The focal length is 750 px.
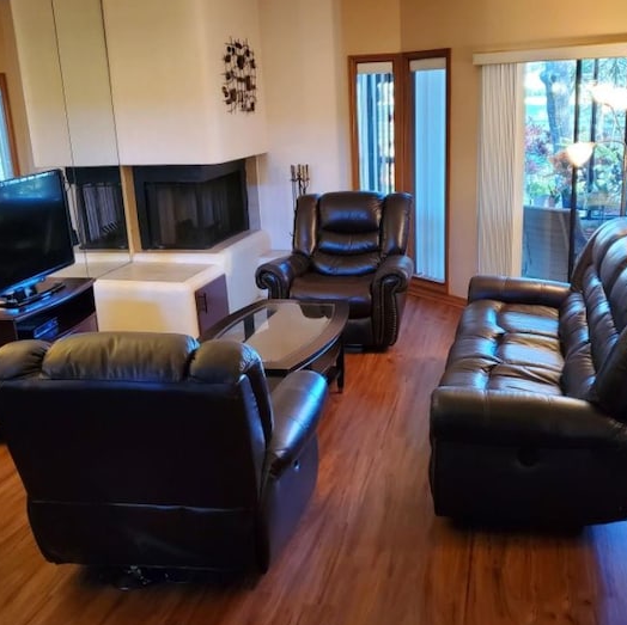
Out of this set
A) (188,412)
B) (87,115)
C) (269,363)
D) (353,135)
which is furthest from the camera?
(353,135)

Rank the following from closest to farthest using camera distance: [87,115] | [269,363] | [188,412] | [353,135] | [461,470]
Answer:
[188,412] → [461,470] → [269,363] → [87,115] → [353,135]

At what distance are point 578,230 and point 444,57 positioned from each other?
69.9 inches

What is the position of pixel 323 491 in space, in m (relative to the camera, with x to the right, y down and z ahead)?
(0.05, 0.81, 3.37)

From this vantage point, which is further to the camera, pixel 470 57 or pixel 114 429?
pixel 470 57

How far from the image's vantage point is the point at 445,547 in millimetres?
2900

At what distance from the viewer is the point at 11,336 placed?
385cm

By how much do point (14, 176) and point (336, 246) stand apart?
88.2 inches

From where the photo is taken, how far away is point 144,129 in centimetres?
575

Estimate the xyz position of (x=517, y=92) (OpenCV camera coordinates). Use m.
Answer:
(1.48, -1.60, 5.43)

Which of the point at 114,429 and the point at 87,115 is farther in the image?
the point at 87,115

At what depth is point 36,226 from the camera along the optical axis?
4274mm

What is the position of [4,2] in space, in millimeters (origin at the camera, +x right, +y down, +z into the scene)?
(-1835, -1839, 4565)

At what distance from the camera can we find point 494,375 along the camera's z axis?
3.29 meters

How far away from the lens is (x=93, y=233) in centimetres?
558

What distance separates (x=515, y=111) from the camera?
548 centimetres

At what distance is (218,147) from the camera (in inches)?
227

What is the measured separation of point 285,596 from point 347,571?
26cm

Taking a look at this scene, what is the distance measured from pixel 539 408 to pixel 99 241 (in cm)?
395

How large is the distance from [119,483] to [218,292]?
10.8ft

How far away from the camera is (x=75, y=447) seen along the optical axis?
7.83 ft

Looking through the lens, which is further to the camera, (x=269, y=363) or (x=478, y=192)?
(x=478, y=192)

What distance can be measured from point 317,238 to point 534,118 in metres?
1.82
